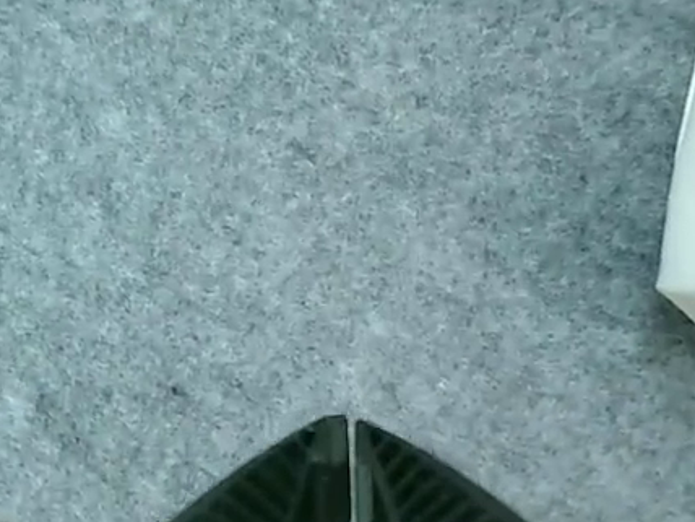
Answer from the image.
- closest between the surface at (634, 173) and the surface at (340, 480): surface at (340, 480)
